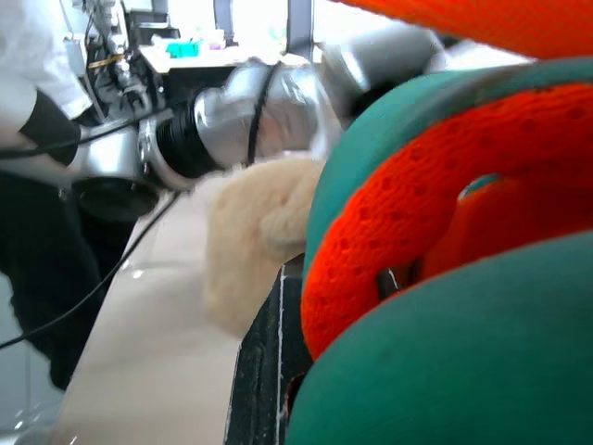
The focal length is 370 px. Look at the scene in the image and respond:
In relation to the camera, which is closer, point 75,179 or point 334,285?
point 334,285

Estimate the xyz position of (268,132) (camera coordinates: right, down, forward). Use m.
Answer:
(-0.018, -0.070, 0.286)

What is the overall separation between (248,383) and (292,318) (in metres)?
0.013

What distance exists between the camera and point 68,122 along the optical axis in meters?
0.299

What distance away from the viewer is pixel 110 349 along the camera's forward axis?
12.26 inches

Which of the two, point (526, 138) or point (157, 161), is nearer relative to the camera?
point (526, 138)

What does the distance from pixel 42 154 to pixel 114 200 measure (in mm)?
63

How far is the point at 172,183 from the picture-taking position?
0.320 metres

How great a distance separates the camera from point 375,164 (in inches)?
2.08

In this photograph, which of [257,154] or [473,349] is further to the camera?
[257,154]

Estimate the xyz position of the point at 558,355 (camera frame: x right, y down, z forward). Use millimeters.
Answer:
(28, 14, 38)

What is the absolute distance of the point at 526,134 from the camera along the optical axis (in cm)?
4.8

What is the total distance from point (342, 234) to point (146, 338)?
317 millimetres

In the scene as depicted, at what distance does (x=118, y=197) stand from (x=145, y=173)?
0.031 m

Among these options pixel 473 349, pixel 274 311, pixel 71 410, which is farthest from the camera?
pixel 71 410

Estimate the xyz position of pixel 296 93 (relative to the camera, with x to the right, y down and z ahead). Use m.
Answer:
(0.004, -0.095, 0.269)

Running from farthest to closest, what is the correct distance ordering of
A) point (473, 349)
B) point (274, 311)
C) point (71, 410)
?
point (71, 410) → point (274, 311) → point (473, 349)

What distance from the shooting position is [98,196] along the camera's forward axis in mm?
309

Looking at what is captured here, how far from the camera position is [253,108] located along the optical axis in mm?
278

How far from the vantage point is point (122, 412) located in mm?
265

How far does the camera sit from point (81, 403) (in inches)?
10.64

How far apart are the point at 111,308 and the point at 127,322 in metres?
0.028

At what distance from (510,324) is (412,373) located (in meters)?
0.012
